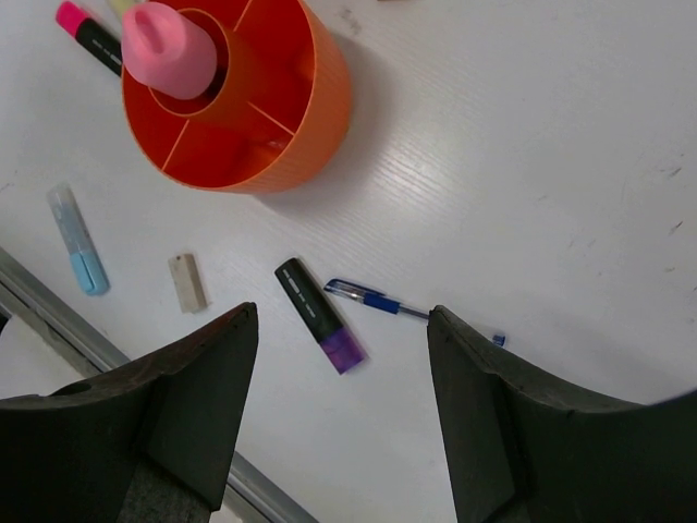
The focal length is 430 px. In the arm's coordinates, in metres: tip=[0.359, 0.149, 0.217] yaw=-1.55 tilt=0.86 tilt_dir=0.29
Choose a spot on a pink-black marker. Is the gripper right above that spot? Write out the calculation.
Pink-black marker: pixel (73, 19)
Spot straight below the gripper: (427, 269)
Offset right in the image ≈ -0.334 m
Offset up in the image ≈ 0.234 m
Image right, in the arm's axes = (cos(yaw), sin(yaw)) = (cos(-1.55), sin(-1.55)) = (0.021, -1.000)
Image up, in the arm's axes = (-sin(yaw), cos(yaw)) = (1.000, 0.021)
Move = offset right × image right + offset up × image up = -0.334 × (0.021, -1.000) + 0.234 × (1.000, 0.021) = (0.227, 0.339) m
Goal = tip + move = (0.359, 0.149) + (0.227, 0.339) = (0.586, 0.488) m
Length of the move = √(0.227² + 0.339²) = 0.408 m
Lined up (within 0.02 m)? 0.408 ≥ 0.02, so no
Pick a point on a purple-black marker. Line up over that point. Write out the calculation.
Purple-black marker: pixel (344, 353)
Spot straight below the gripper: (427, 269)
Offset right in the image ≈ -0.065 m
Offset up in the image ≈ -0.070 m
Image right, in the arm's axes = (cos(yaw), sin(yaw)) = (cos(-1.55), sin(-1.55)) = (0.021, -1.000)
Image up, in the arm's axes = (-sin(yaw), cos(yaw)) = (1.000, 0.021)
Move = offset right × image right + offset up × image up = -0.065 × (0.021, -1.000) + (-0.070) × (1.000, 0.021) = (-0.071, 0.064) m
Goal = tip + move = (0.359, 0.149) + (-0.071, 0.064) = (0.288, 0.213) m
Length of the move = √((-0.071)² + 0.064²) = 0.096 m
Lined up before moving (within 0.02 m)? 0.096 ≥ 0.02, so no
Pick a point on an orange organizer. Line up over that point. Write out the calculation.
Orange organizer: pixel (259, 144)
Spot straight below the gripper: (427, 269)
Offset right in the image ≈ -0.132 m
Offset up in the image ≈ 0.101 m
Image right, in the arm's axes = (cos(yaw), sin(yaw)) = (cos(-1.55), sin(-1.55)) = (0.021, -1.000)
Image up, in the arm's axes = (-sin(yaw), cos(yaw)) = (1.000, 0.021)
Move = offset right × image right + offset up × image up = -0.132 × (0.021, -1.000) + 0.101 × (1.000, 0.021) = (0.098, 0.134) m
Goal = tip + move = (0.359, 0.149) + (0.098, 0.134) = (0.457, 0.283) m
Length of the move = √(0.098² + 0.134²) = 0.166 m
Lined up before moving (within 0.02 m)? 0.166 ≥ 0.02, so no
